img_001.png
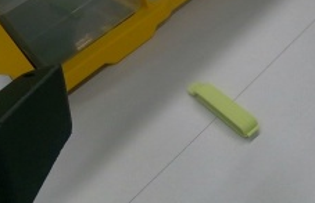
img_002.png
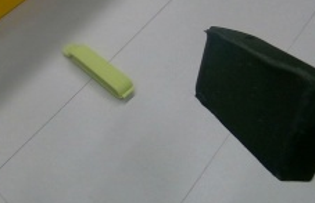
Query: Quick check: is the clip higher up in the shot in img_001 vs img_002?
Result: no
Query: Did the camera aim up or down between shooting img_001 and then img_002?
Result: down
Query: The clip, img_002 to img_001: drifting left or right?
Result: right
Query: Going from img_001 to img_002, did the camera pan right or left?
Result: right
